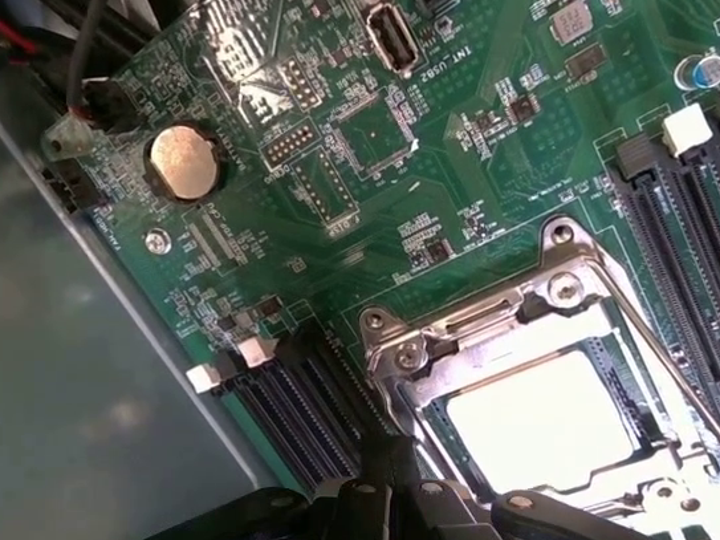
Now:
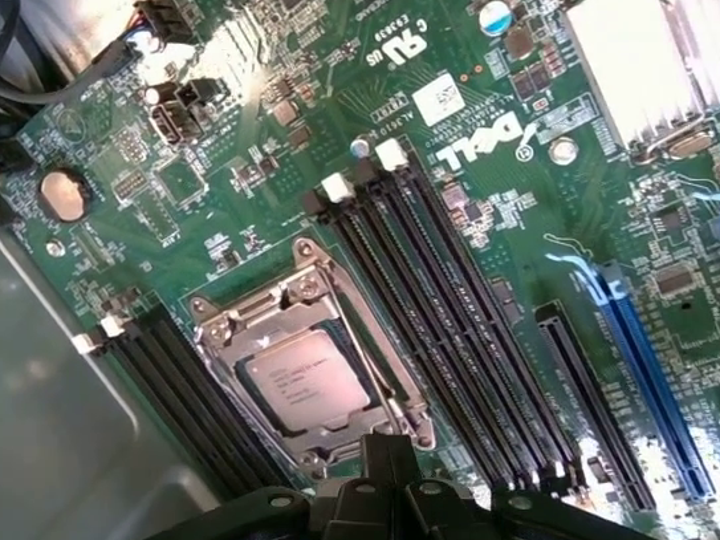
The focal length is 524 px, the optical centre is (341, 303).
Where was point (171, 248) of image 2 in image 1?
[342, 238]
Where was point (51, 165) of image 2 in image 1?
[164, 118]
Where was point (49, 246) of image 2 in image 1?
[149, 238]
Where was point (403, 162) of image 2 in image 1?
out of view
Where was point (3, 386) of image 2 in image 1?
[98, 448]
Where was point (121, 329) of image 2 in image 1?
[268, 356]
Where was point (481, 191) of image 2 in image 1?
out of view
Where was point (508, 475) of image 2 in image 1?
out of view
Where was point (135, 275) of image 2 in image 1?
[278, 278]
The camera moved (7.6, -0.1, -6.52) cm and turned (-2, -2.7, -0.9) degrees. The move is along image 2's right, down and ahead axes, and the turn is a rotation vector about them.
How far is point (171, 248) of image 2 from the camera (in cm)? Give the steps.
Match in image 1: (342, 238)
Lens distortion: small
Without the rotation = (342, 238) rotated by (2, 2.7, 0.9) degrees = (368, 219)
Parallax in x = 368 - 171 = 197 px
Pixels from centre = 368 - 341 = 27 px
Depth = (focal length * move right - pixels from centre * move ahead) / parallax = (524 * 7.6 - 27 * (-6.52)) / 197 = (3982.4 - (-176.04)) / 197 = 4158.44 / 197 = 21.1 cm
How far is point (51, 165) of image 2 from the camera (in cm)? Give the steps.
Match in image 1: (164, 118)
Lens distortion: small
Without the rotation = (164, 118) rotated by (2, 2.7, 0.9) degrees = (192, 97)
Parallax in x = 192 - 51 = 141 px
Pixels from centre = 192 - 341 = -149 px
Depth = (focal length * move right - pixels from centre * move ahead) / parallax = (524 * 7.6 - (-149) * (-6.52)) / 141 = (3982.4 - 971.48) / 141 = 3010.92 / 141 = 21.4 cm
